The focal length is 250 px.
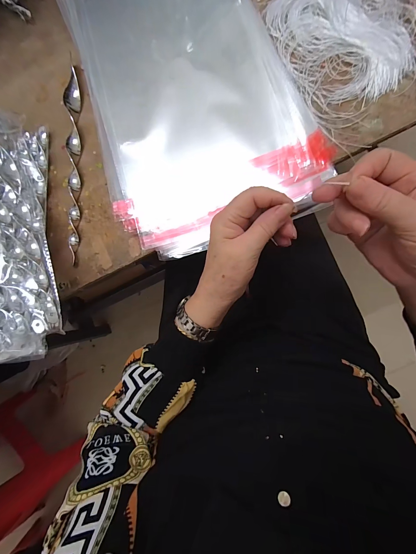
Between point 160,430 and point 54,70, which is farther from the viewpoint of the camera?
point 54,70

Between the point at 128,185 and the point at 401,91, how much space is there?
347 millimetres

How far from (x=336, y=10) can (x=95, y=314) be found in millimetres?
993

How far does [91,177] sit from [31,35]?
0.27 metres

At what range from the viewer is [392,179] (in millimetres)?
193

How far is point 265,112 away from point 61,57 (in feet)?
1.07

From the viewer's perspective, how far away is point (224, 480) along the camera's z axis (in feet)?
0.66

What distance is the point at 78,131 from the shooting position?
0.35 meters

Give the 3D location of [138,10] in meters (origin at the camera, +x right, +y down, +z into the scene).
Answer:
(-0.099, -0.377, 0.356)

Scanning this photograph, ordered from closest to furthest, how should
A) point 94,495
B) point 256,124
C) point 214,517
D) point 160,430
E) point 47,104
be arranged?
point 214,517 < point 94,495 < point 160,430 < point 256,124 < point 47,104

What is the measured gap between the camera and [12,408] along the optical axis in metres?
0.91

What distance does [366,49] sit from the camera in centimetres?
30.1

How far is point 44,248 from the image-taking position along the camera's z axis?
0.28 metres

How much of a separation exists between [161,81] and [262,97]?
0.14 meters

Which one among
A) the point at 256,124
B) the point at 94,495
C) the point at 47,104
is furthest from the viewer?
the point at 47,104

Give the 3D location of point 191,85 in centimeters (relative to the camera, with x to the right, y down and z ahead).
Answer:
(-2.1, -25.1, 33.0)

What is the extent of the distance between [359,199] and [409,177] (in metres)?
0.04

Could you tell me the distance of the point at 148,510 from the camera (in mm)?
195

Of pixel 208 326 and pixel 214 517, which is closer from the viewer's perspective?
pixel 214 517

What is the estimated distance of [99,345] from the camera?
1076 millimetres

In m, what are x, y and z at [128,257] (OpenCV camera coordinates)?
(-0.102, -0.025, 0.324)

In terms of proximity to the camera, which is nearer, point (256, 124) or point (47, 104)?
point (256, 124)

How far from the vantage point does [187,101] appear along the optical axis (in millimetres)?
329
